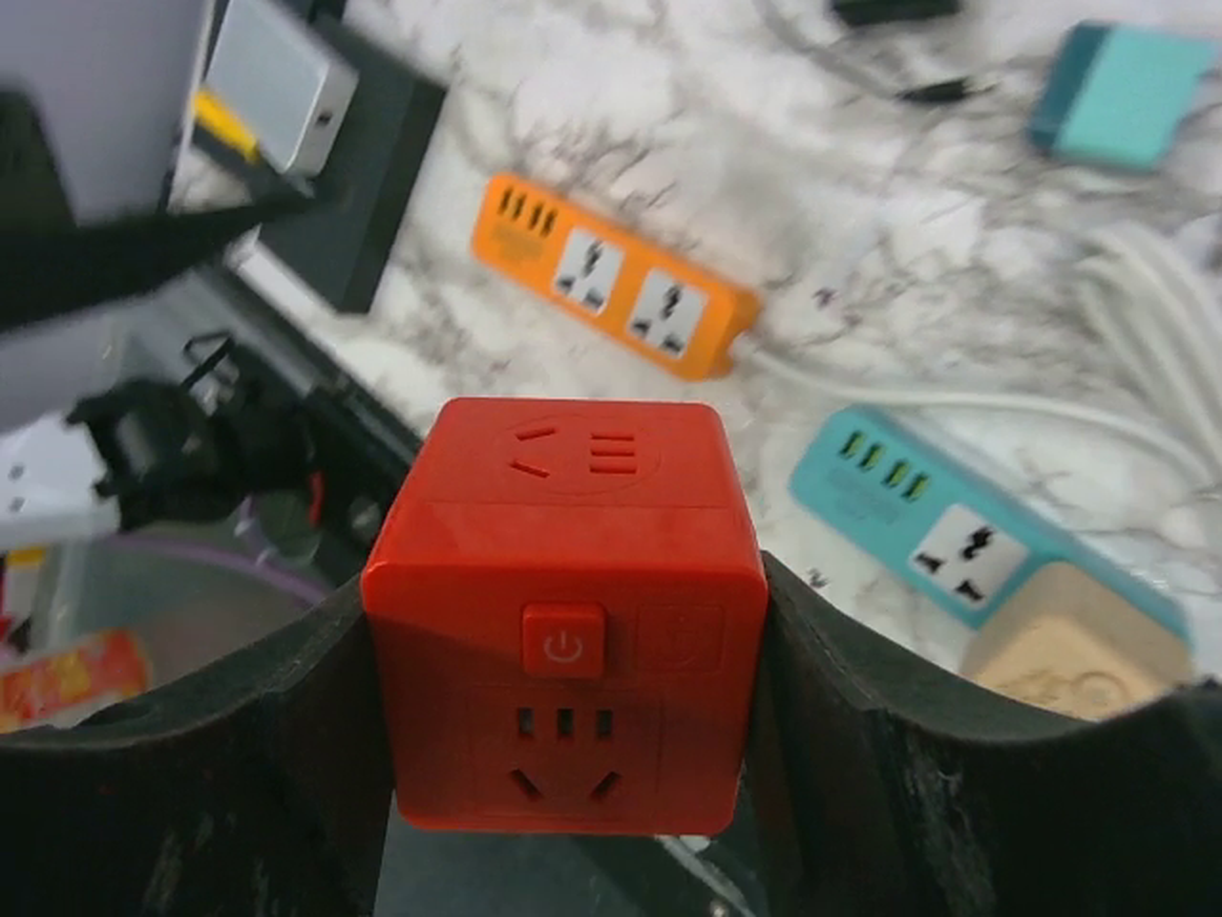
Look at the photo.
Q1. If the image is rotated 180 degrees, which side of the beige cube socket does the red cube plug end up on: right or left?
A1. right

Q2. Judging sizes from this photo as if everything were the same distance away, would you overestimate or underestimate the size of the beige cube socket relative to the red cube plug?
A2. underestimate

Q3. Suppose two grippers wait at opposite side edges of the image. Which one, right or left, has the longer reach to the beige cube socket?
A3. left

Q4. If this scene were split into depth-ordered layers for compositing, would the layer for the red cube plug sit above the layer for the beige cube socket?
A4. yes

